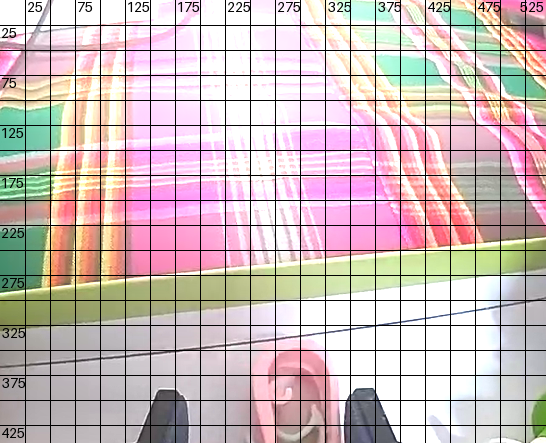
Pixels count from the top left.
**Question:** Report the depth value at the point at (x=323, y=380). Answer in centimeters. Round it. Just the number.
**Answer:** 12

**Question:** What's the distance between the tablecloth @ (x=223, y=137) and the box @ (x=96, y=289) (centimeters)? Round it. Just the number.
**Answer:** 11

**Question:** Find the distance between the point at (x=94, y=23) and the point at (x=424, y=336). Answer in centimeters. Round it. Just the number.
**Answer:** 24

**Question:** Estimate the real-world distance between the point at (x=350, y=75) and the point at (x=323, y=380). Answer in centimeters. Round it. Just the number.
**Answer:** 18

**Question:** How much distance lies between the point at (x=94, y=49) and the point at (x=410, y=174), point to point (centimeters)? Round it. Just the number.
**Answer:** 17

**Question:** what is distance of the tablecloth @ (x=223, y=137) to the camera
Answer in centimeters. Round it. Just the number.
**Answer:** 21

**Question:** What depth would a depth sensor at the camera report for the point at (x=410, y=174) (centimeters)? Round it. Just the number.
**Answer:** 21

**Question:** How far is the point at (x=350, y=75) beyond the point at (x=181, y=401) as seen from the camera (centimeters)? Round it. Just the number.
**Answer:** 15

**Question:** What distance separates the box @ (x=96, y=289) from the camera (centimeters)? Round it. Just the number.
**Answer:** 12

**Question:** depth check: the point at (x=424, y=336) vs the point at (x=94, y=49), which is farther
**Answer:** point at (x=94, y=49)

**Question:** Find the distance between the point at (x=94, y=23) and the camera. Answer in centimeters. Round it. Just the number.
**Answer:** 27

